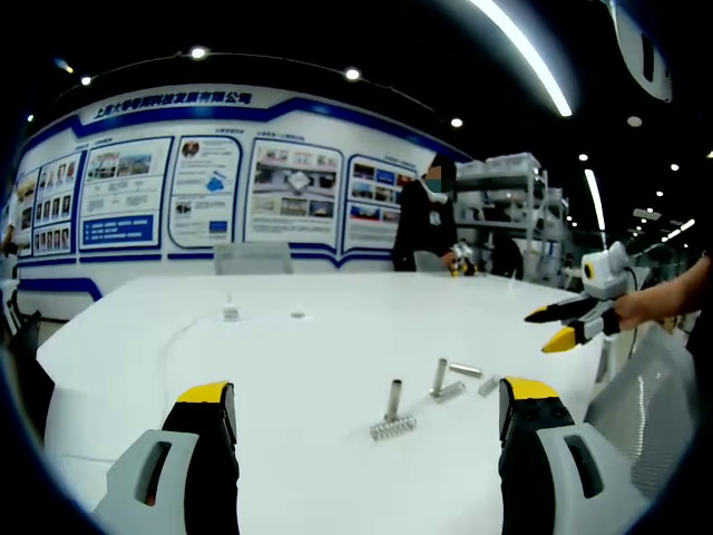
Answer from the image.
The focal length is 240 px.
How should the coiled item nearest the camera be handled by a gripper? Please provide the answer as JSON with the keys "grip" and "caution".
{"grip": "Close the fingers gently across the middle of the coil.", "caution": "Avoid squeezing hard, as the coil may deform or slip away."}
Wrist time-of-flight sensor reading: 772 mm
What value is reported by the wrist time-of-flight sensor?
It reports 772 mm.
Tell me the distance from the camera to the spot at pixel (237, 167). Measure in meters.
1.80
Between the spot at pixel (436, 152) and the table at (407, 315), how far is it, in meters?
3.11
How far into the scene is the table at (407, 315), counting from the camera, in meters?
0.64
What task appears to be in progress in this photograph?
Grippers appear to be in use for picking up or arranging small metal parts.
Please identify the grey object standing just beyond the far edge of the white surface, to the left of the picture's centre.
It is the back of a chair.
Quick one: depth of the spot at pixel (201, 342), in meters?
0.36
